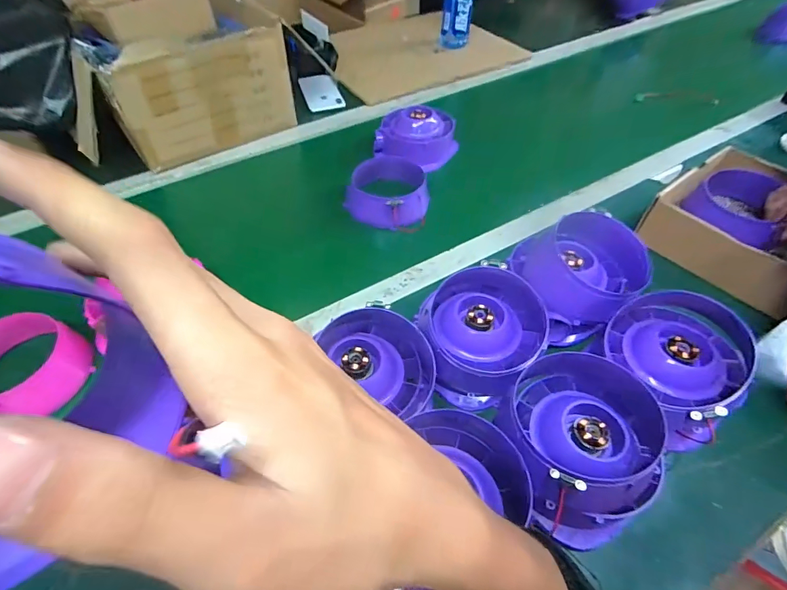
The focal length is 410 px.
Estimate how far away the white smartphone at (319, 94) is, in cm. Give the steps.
Edge pixels: (303, 97), (340, 91)
True size across the line of sight ≈ 8.0 cm
Size in the image = √((340 - 303)² + (97 - 91)²) = 37 px
Depth = focal length × true size / size in the image = 410 × 8.0 / 37 = 88.6 cm
